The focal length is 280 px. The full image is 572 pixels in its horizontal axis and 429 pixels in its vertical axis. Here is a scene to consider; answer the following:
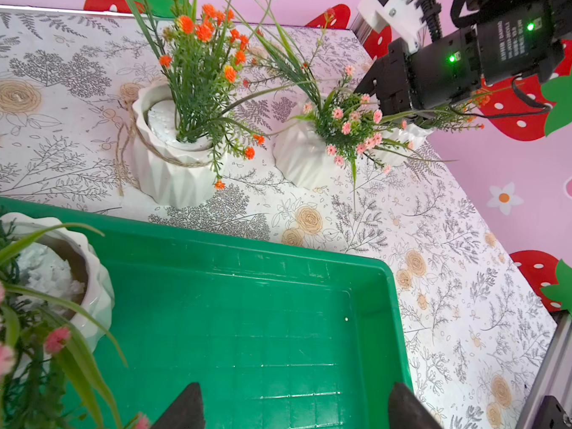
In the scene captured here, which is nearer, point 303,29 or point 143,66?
point 143,66

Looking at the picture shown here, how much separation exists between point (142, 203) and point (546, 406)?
1.927 feet

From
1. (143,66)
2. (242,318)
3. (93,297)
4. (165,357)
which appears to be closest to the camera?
(93,297)

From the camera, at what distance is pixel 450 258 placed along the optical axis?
44.5 centimetres

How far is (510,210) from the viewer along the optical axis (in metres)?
0.549

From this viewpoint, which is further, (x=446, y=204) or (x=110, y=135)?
(x=446, y=204)

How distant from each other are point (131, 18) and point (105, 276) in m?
0.353

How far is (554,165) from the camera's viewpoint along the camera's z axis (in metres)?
0.483

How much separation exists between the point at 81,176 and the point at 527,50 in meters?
0.395

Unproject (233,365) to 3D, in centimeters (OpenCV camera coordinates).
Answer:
(-4.8, 13.1, 25.6)

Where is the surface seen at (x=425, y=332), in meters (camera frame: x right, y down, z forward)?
(0.187, 0.149, 0.361)

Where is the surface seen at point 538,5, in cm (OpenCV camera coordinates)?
(18.5, -14.2, 20.6)

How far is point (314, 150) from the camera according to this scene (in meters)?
0.345

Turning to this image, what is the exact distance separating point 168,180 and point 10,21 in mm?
261

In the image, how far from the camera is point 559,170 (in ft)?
1.573

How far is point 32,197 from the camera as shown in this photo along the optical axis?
0.854 feet

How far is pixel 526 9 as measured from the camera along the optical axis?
21.1 centimetres

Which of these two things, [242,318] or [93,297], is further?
[242,318]

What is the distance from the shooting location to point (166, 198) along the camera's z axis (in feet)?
0.954

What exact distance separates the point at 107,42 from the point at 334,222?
1.147 ft

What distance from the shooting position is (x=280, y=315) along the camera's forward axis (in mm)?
292

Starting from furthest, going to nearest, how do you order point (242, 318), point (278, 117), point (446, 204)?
1. point (446, 204)
2. point (278, 117)
3. point (242, 318)

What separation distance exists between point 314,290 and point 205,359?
13.2 centimetres
